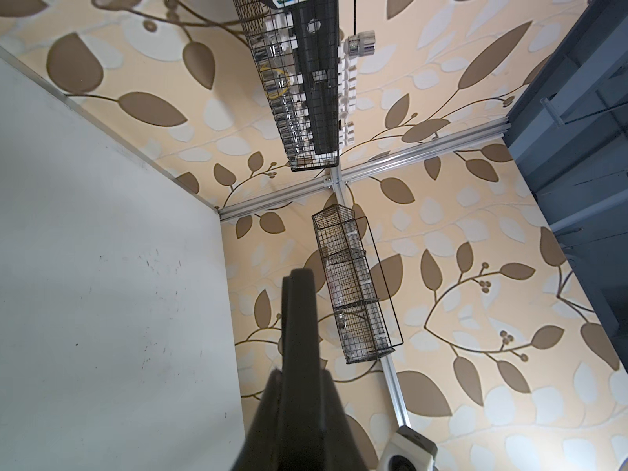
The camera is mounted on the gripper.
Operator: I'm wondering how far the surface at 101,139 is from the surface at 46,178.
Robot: 5.5 in
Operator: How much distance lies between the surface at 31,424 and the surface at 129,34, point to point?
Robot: 18.8 in
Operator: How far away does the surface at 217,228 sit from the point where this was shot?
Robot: 32.0 in
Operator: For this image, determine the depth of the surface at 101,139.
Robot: 17.6 in
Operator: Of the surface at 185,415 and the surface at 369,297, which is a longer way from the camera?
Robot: The surface at 369,297
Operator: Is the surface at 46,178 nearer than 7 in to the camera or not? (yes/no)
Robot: No
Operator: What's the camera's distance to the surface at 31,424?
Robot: 10.3 in
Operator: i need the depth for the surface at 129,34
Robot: 14.5 in
